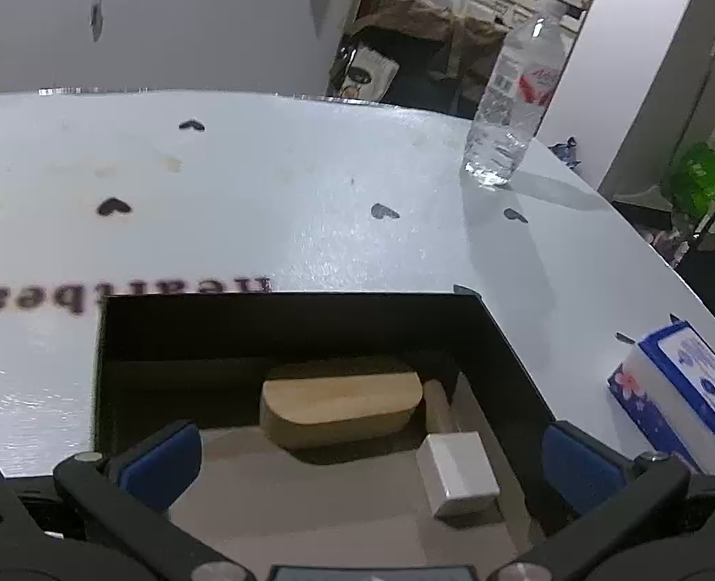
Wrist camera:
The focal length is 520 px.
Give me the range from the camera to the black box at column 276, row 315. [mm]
It's about 250 millimetres away.
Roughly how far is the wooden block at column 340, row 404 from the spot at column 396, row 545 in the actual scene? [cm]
About 7.5 centimetres, straight-line.
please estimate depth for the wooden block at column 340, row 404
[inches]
Looks like 10.0 inches.
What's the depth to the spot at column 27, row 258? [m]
Its depth is about 0.306 metres.
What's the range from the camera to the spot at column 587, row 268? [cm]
That's 48.8 centimetres.
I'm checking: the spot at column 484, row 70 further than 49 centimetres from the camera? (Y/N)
Y
